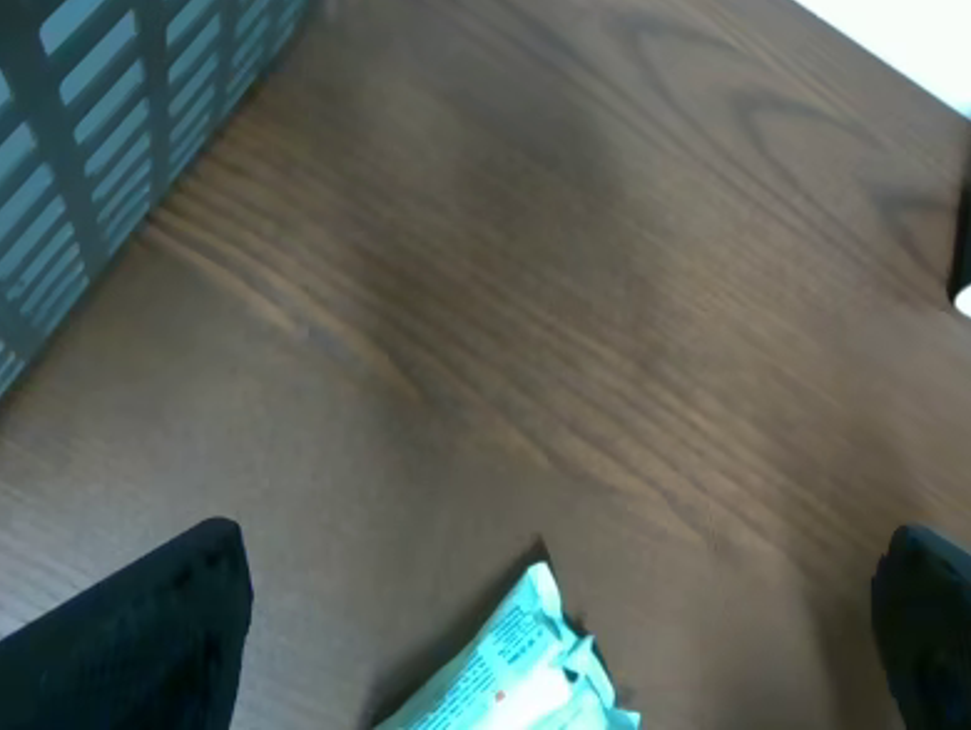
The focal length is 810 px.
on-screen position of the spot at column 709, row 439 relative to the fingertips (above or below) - above
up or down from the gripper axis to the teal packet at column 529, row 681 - down
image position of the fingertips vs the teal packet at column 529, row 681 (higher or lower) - higher
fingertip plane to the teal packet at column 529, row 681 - 15.5 cm
